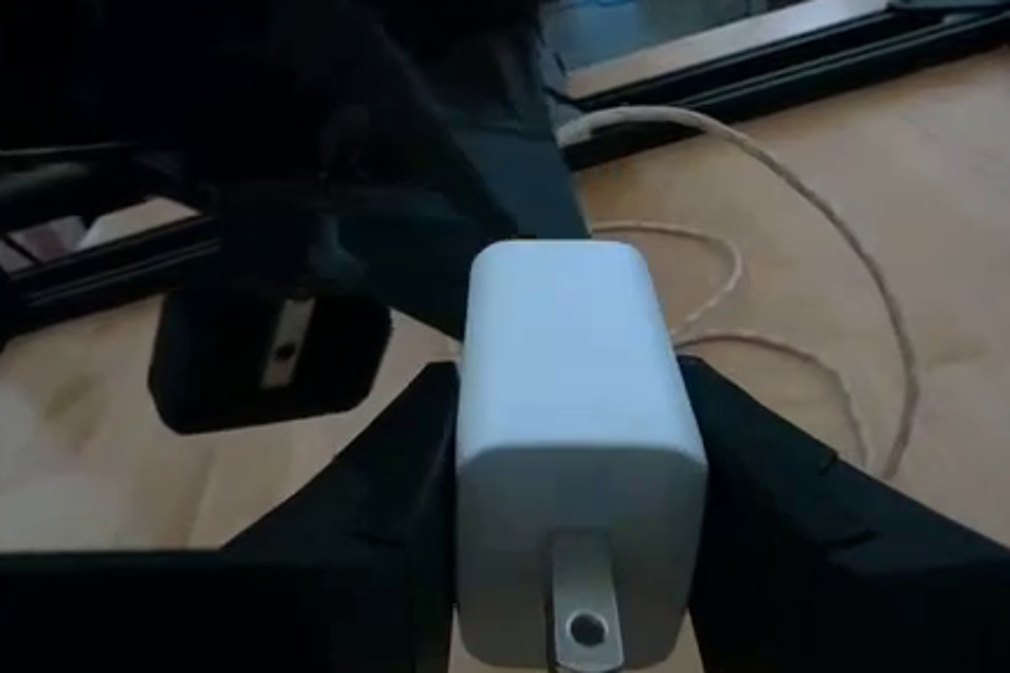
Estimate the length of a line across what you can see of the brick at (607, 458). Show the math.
Physical size: about 2.3 cm
Edges: (456, 458), (707, 458)
Size in pixels = 707 - 456 = 251 px
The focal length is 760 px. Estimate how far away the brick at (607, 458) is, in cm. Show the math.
Depth = focal length * physical size / size in pixels = 760 * 2.3 / 251 = 7.0 cm
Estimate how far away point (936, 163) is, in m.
0.409
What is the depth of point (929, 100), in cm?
46.3
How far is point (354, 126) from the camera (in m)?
0.162
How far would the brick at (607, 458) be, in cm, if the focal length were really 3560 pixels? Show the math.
Depth = focal length * physical size / size in pixels = 3560 * 2.3 / 251 = 32.6 cm
